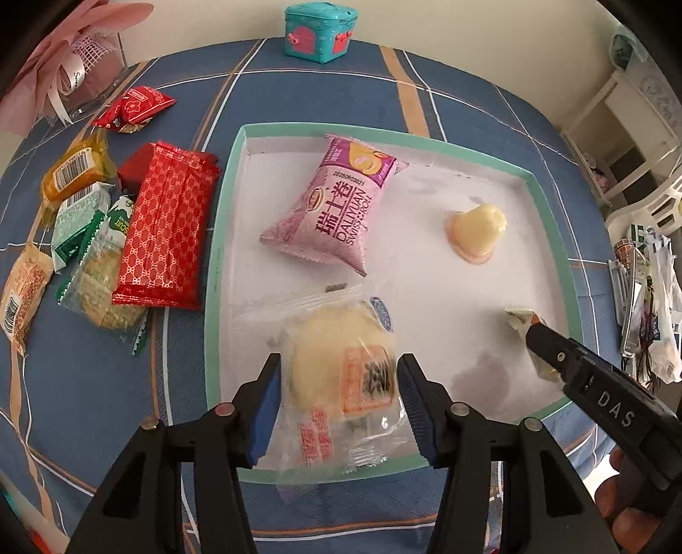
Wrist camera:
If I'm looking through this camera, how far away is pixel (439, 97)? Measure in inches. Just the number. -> 10.1
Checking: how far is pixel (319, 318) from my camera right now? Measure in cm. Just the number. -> 11.1
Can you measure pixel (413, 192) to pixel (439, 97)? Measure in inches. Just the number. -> 7.9
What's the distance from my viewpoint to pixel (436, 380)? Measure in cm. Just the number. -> 16.0
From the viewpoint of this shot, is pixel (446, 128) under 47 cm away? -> yes
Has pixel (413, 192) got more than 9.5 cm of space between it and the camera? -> yes
